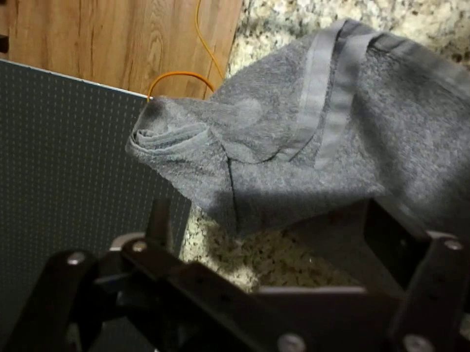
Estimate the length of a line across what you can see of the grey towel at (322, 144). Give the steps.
Real span ≈ 16.5 cm
Edges: (319, 213), (328, 28)
Apparent span = √((328 − 319)² + (213 − 28)²) = 185 px
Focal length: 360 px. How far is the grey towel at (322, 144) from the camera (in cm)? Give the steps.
Distance = focal length × real span ÷ apparent span = 360 × 16.5 ÷ 185 = 32.1 cm
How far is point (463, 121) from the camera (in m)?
0.330
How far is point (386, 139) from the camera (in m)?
0.335
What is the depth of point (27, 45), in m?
1.244
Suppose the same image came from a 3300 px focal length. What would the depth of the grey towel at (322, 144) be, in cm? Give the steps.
Distance = focal length × real span ÷ apparent span = 3300 × 16.5 ÷ 185 = 294.3 cm
